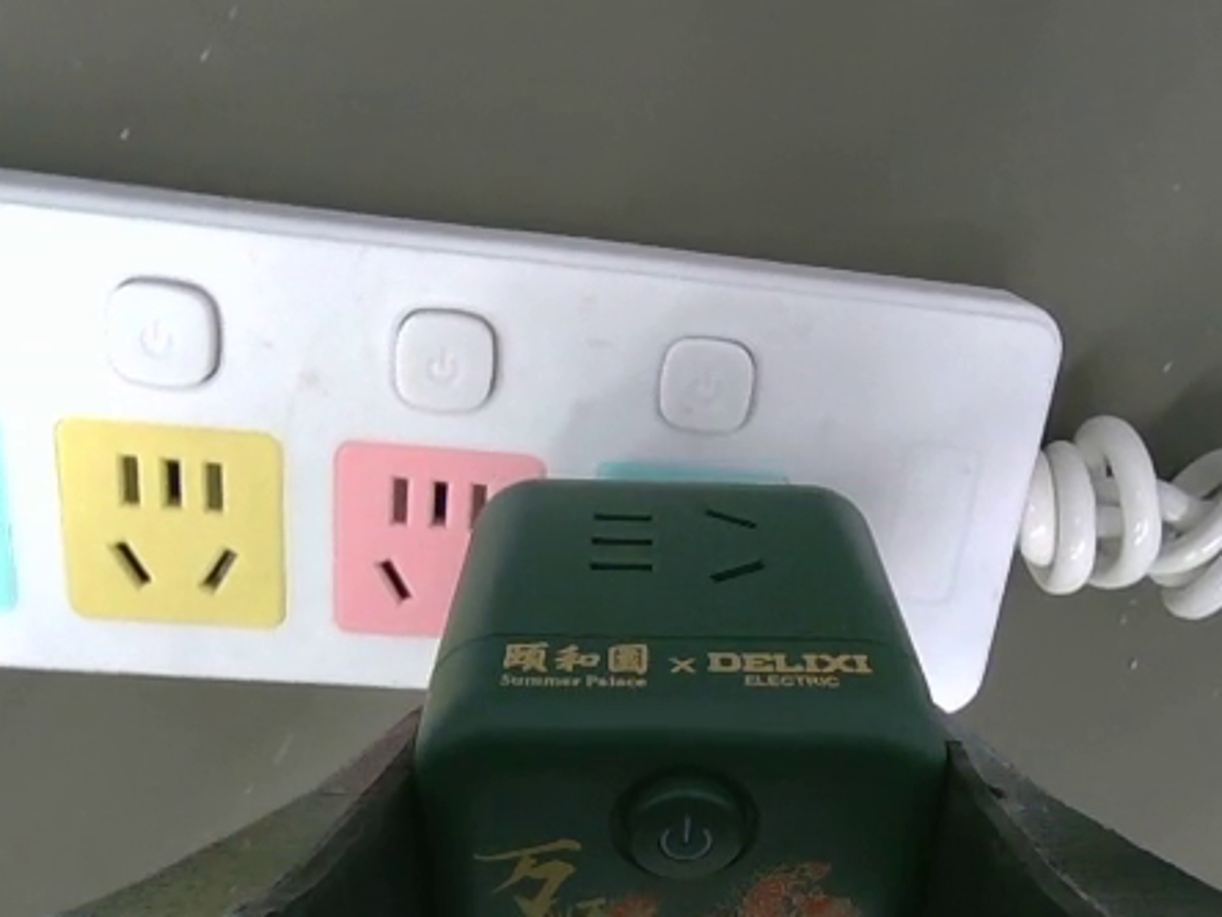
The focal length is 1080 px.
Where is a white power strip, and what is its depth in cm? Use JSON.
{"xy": [158, 433], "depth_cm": 16.3}
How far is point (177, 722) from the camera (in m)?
0.213
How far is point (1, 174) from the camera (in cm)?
15.4
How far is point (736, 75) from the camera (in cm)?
18.2
